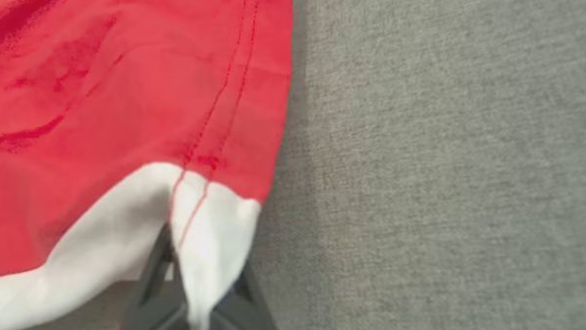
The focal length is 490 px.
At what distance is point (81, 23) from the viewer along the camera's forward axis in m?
0.173

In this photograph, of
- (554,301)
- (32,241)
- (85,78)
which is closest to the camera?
(554,301)

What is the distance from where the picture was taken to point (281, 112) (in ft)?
0.433

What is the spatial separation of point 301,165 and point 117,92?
0.197 ft

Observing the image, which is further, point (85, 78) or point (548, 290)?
point (85, 78)

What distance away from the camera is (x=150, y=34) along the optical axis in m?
0.153

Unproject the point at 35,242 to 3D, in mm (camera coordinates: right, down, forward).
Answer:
(-77, 24, 134)

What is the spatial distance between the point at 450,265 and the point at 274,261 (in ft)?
0.129

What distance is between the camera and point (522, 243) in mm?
111

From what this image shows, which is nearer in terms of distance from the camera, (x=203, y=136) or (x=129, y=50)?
(x=203, y=136)

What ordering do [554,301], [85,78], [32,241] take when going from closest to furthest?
[554,301] → [32,241] → [85,78]

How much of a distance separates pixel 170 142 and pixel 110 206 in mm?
22

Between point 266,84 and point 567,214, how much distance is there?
7.5 centimetres

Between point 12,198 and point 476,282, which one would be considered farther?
point 12,198

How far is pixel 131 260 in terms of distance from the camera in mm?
115

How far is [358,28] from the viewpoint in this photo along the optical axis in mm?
161

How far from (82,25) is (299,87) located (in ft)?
0.289

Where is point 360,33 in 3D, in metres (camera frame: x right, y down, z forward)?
(0.020, -0.040, 0.159)

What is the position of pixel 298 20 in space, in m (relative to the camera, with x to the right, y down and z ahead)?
(0.001, -0.049, 0.171)

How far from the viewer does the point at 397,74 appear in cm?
14.6

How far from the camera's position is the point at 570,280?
0.105 metres

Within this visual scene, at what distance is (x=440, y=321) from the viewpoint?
0.350 ft

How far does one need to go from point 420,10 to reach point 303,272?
8.8cm
